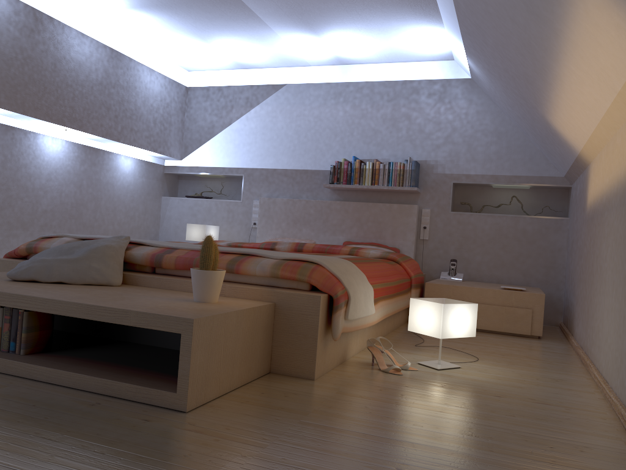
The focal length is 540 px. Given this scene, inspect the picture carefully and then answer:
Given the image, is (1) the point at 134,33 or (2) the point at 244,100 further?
(2) the point at 244,100

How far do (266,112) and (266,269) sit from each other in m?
3.61

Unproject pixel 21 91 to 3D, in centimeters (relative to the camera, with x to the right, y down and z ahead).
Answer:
(-221, -109, 412)

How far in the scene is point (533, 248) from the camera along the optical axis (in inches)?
190

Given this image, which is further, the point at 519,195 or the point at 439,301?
the point at 519,195

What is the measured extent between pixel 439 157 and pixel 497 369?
2.76 metres

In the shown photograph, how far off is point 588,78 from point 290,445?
2.08 meters

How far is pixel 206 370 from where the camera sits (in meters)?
1.86

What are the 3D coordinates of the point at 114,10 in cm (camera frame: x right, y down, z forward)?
(-167, -188, 454)

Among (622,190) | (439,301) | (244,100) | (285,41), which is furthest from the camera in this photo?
(244,100)

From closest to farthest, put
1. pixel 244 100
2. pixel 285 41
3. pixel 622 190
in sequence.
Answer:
pixel 622 190 → pixel 285 41 → pixel 244 100

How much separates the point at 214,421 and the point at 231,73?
4888 millimetres

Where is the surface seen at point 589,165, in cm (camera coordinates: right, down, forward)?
(186, -47, 364)

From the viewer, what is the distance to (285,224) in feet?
18.2

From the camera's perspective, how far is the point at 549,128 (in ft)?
12.7

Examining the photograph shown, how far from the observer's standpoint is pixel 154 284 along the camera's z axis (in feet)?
8.47

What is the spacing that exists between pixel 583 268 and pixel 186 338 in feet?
9.30

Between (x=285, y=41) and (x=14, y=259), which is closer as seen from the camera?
(x=14, y=259)

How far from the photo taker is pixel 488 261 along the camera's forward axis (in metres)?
4.95

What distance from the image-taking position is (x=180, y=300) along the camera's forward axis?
7.25 feet

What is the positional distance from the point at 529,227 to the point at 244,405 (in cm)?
372

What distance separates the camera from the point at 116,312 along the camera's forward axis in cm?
187

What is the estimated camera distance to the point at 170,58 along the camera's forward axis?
225 inches
